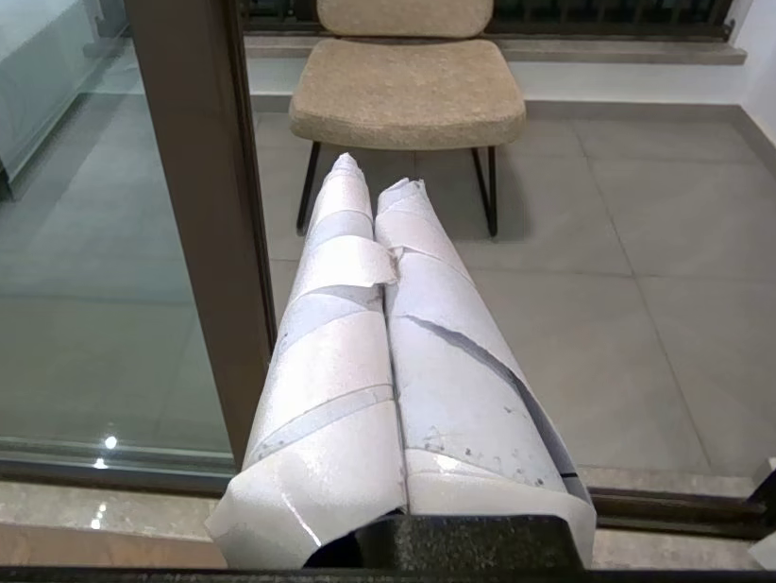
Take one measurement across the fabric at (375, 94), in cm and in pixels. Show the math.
Real size ≈ 63.5 cm
Endpoints: (295, 94), (521, 95)
Size in the image = √((521 − 295)² + (95 − 94)²) = 226 px
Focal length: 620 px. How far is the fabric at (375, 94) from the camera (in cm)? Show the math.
Distance = focal length × real size ÷ size in the image = 620 × 63.5 ÷ 226 = 174.2 cm
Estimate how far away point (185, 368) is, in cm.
100.1
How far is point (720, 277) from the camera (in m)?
1.738
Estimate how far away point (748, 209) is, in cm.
194.2
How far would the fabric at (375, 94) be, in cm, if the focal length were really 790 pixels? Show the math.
Distance = focal length × real size ÷ size in the image = 790 × 63.5 ÷ 226 = 222.0 cm
